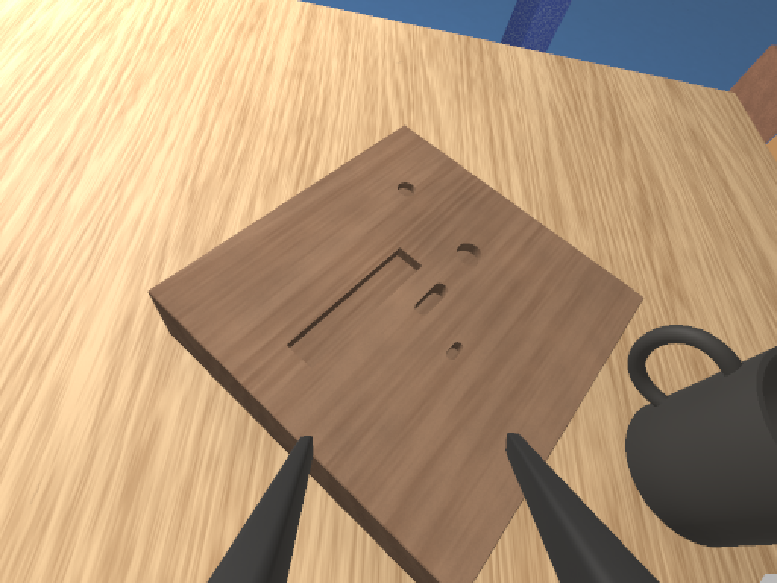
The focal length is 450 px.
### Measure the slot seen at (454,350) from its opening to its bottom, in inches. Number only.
0.3

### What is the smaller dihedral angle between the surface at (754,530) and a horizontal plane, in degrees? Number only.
90

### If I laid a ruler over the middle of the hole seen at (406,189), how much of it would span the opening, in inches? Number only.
0.5

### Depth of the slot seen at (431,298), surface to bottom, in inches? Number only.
0.4

